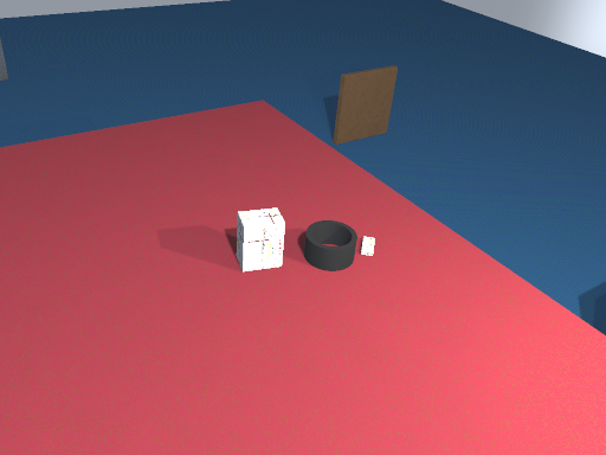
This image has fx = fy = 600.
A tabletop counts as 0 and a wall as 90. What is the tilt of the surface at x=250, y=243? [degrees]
90

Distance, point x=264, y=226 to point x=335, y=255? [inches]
5.6

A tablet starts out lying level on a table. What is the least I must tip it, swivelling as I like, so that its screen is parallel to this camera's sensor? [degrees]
56

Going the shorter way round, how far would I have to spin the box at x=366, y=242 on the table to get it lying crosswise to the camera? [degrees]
80

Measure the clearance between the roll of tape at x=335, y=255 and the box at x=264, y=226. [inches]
1.9

